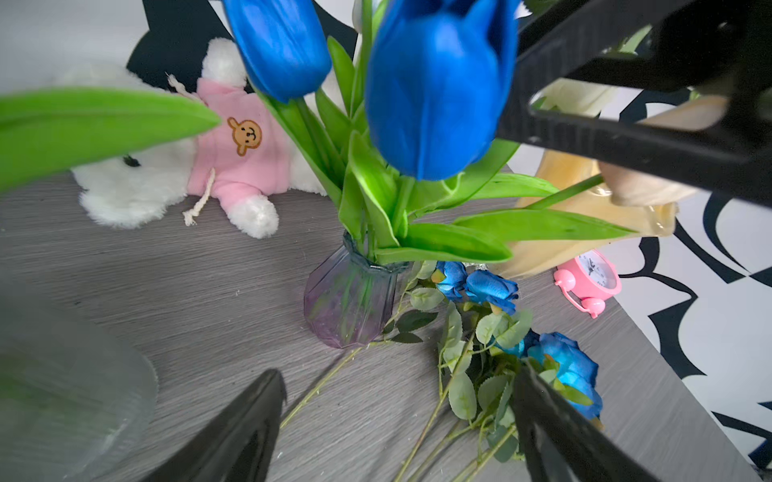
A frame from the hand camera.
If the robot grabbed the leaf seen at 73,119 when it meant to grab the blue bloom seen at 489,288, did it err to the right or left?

left

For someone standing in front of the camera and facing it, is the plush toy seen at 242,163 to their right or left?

right

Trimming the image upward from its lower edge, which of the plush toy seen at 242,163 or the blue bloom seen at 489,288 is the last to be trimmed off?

the plush toy

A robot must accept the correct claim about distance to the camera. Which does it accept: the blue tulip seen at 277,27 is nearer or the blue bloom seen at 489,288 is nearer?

the blue tulip is nearer

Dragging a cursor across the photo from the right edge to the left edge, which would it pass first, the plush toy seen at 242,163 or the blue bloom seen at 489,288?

the blue bloom

